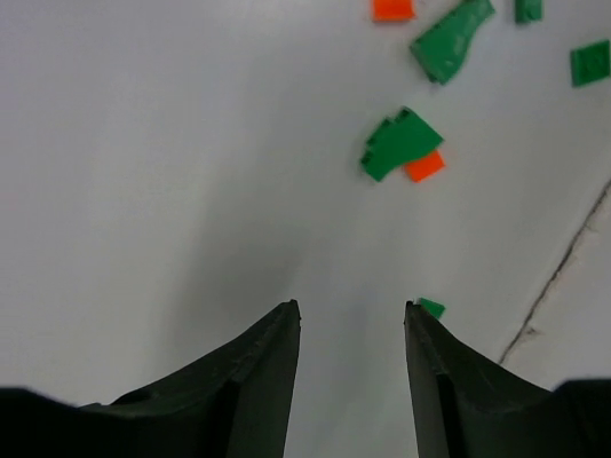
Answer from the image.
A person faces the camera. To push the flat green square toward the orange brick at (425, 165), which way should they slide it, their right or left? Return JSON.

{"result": "right"}

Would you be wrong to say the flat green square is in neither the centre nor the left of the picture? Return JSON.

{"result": "no"}

